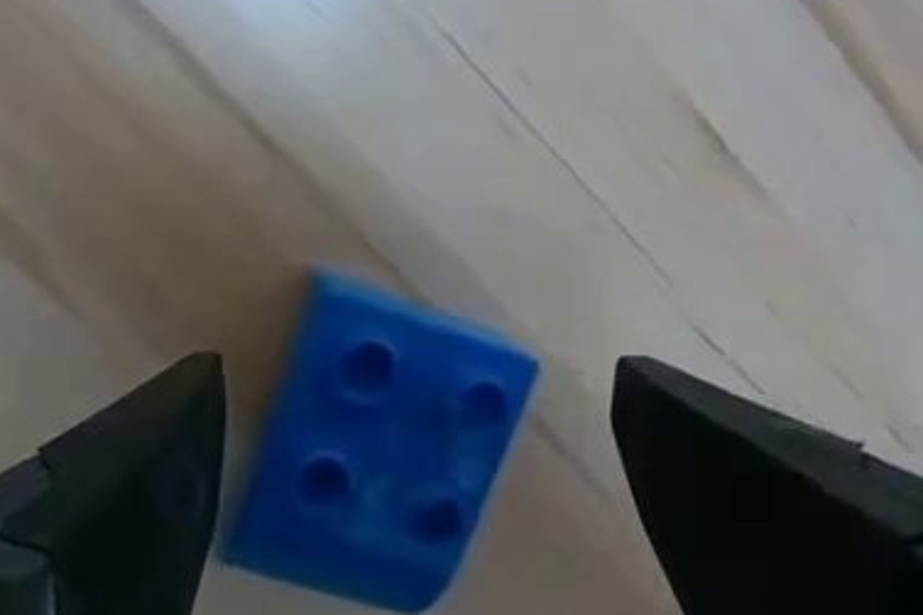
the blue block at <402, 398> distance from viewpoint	107 millimetres.
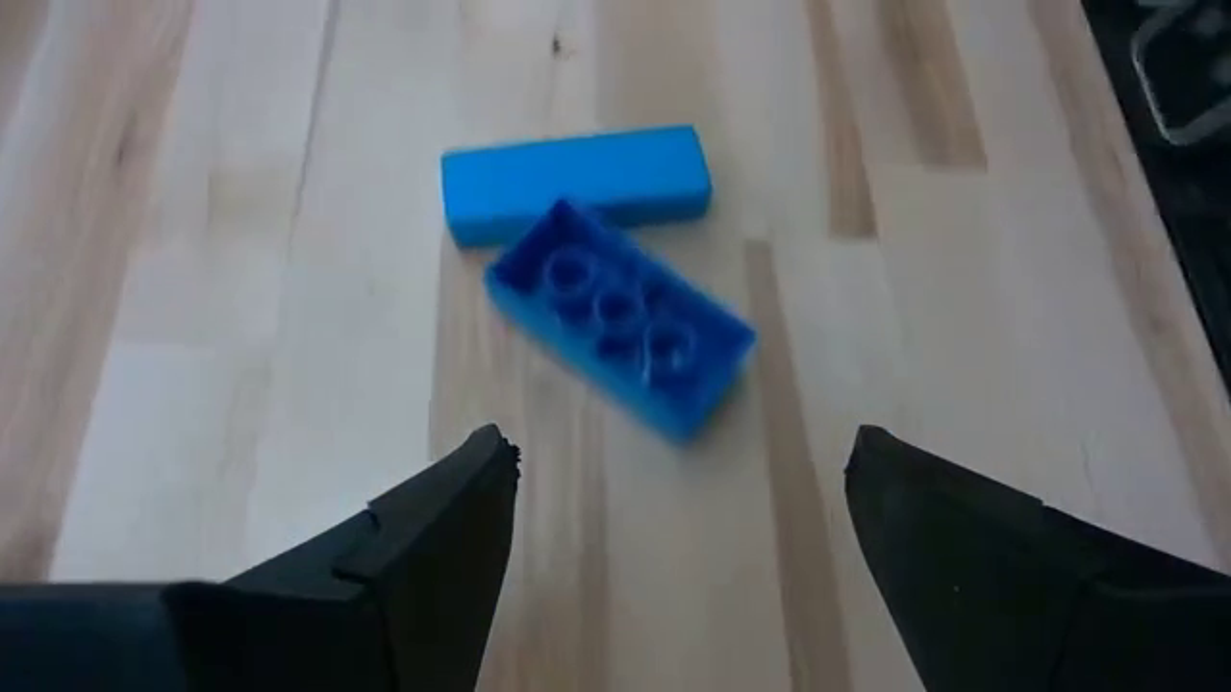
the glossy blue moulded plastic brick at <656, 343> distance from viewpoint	157 millimetres.
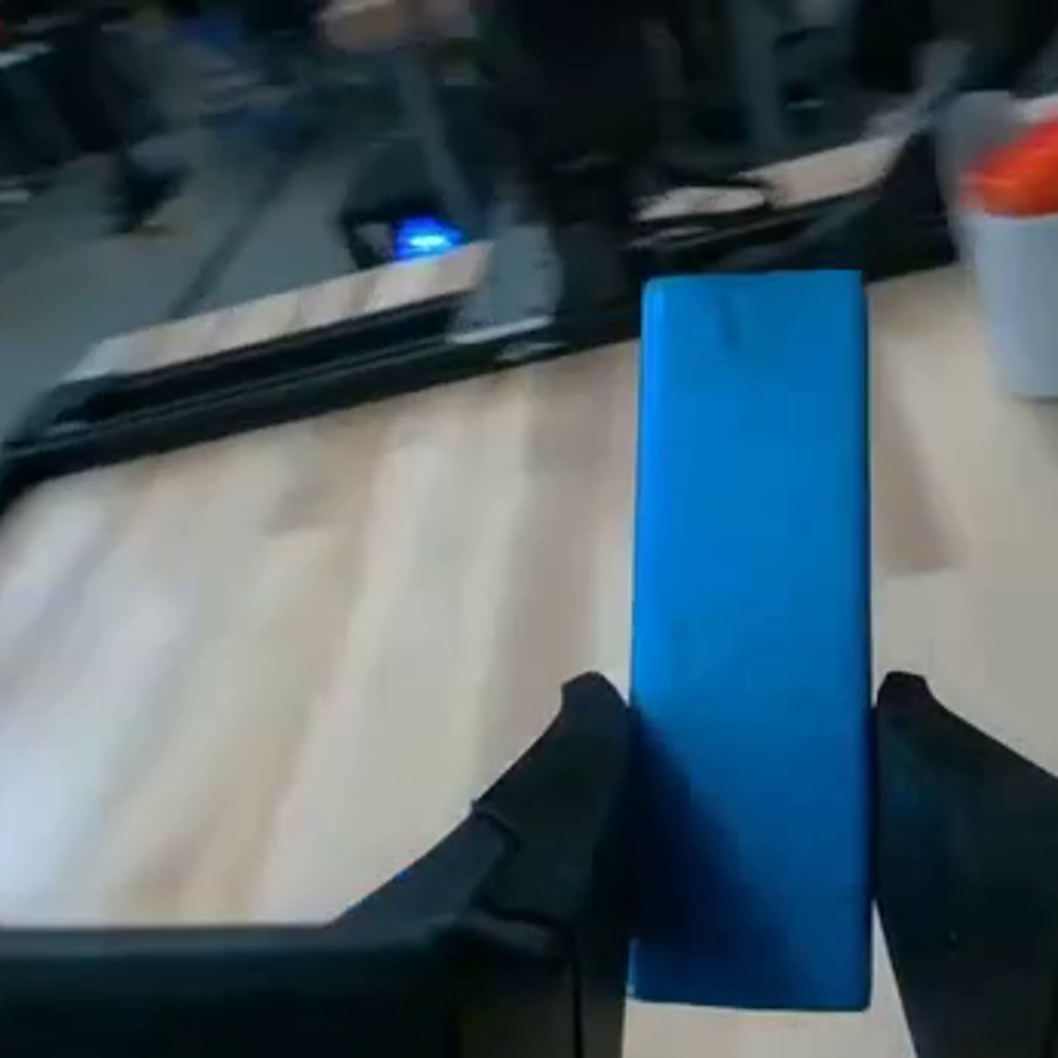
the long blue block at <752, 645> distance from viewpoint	99 millimetres.
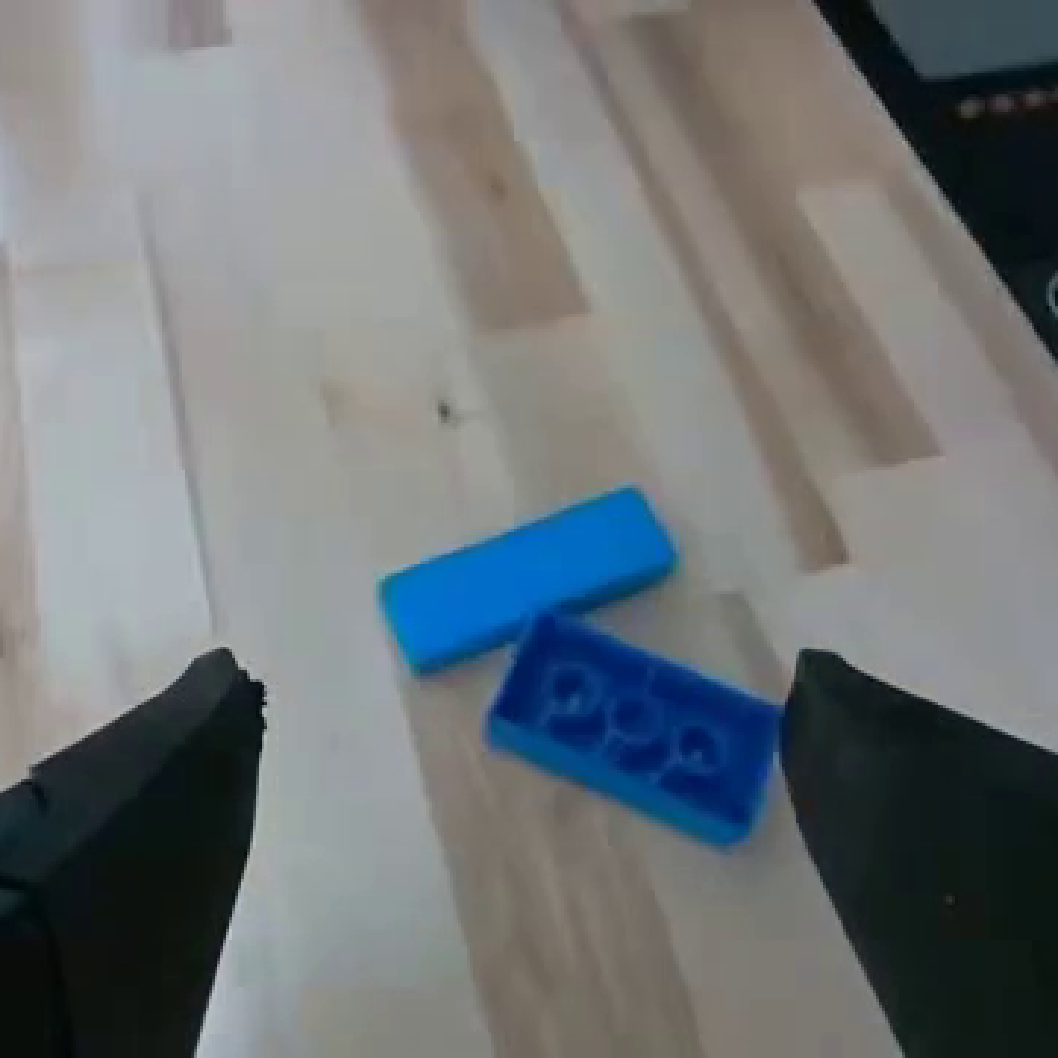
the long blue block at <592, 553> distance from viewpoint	249 millimetres.
